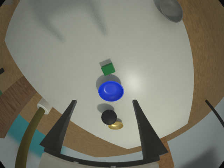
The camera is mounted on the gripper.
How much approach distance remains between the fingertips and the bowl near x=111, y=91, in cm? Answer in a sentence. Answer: In the gripper's forward direction, the gap from the tips to the bowl near x=111, y=91 measures 13.4 centimeters.
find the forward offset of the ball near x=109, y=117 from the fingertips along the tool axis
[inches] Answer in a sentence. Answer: Along the tool axis, the ball near x=109, y=117 sits beyond the tool tip by 3.3 inches.
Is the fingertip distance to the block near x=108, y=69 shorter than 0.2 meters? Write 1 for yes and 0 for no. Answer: 1
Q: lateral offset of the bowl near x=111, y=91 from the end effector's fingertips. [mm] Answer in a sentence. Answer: The lateral offset of the bowl near x=111, y=91 from the gripper fingertips is 11 millimeters right.
